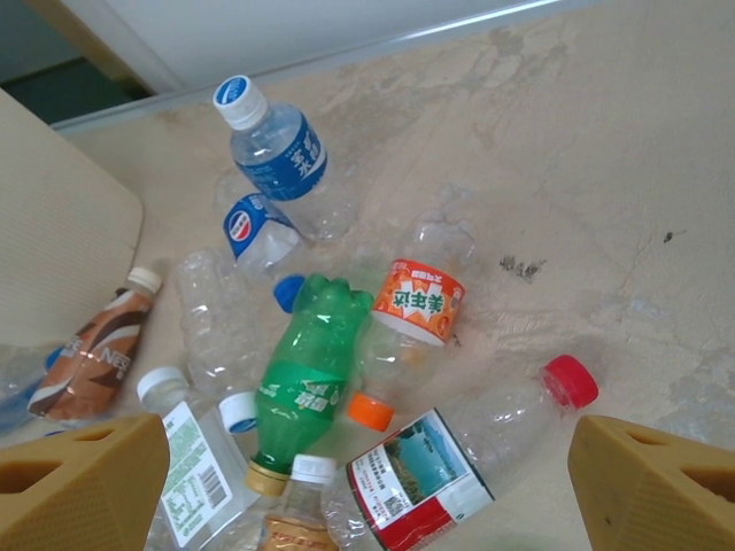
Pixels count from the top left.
- Which horizontal direction does the red-capped bottle at (482, 442) take toward the green bottle at (304, 379) in this image, right or left?
- left
- Would the fingertips undershoot the green bottle at (304, 379) if the gripper advanced 10 inches?
- nope
